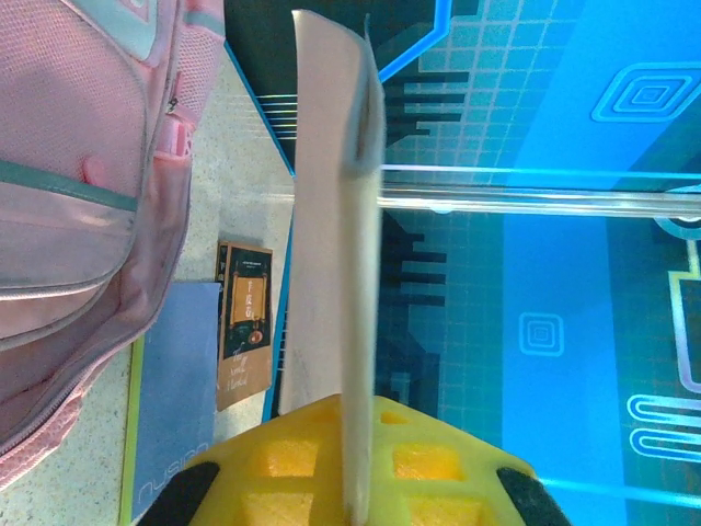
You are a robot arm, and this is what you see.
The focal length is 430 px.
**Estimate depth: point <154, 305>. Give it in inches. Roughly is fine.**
11 in.

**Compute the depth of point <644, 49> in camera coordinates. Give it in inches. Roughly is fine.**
Looks like 19 in.

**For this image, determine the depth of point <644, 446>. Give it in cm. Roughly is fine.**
Point <644, 446> sits about 69 cm away.

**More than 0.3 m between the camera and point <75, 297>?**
No

